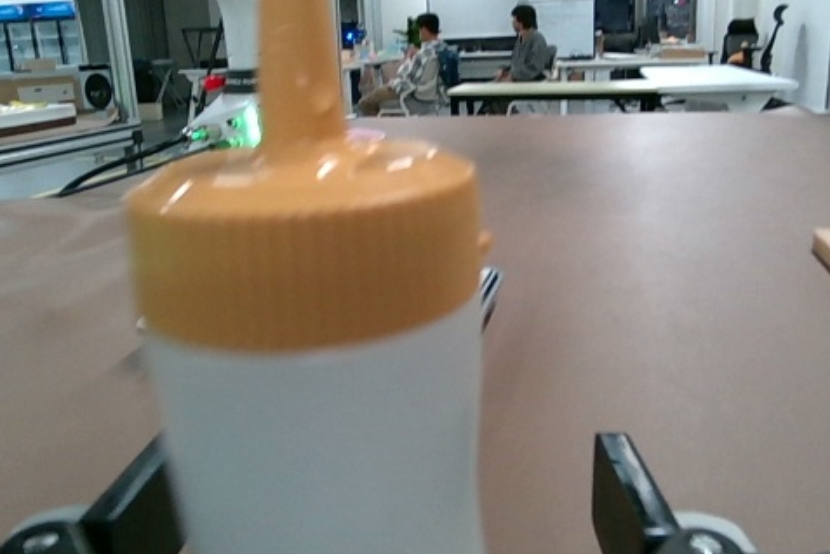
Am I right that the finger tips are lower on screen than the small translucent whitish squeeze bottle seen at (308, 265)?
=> yes
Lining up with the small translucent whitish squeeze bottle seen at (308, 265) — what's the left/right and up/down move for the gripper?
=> 0.5 centimetres left; 6.2 centimetres up
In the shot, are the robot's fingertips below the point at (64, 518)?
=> no
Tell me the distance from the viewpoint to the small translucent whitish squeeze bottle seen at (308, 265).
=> approx. 7.5 centimetres
